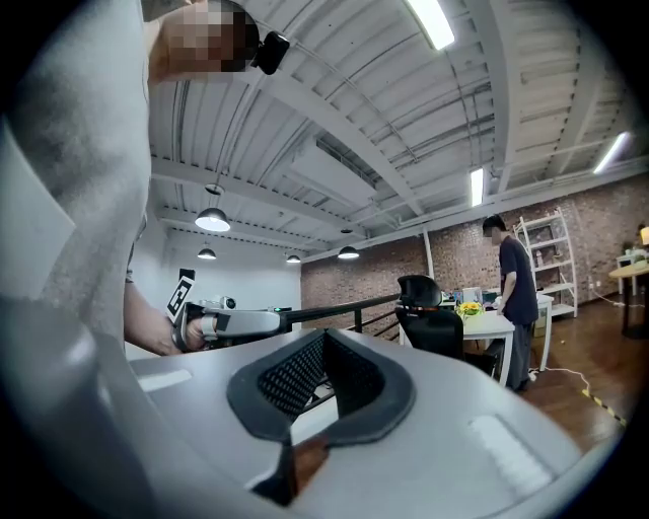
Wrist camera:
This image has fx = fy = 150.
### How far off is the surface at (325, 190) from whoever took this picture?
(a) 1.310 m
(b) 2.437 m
(b)

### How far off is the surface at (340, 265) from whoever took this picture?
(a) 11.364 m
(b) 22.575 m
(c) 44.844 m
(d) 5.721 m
(d)

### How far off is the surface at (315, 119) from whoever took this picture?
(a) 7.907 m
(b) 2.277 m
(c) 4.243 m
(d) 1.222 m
(d)

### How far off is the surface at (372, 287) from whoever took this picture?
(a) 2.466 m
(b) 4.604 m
(b)

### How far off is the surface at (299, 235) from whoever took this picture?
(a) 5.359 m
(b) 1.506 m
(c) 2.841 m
(a)

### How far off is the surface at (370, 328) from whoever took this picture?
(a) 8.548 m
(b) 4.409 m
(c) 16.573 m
(b)

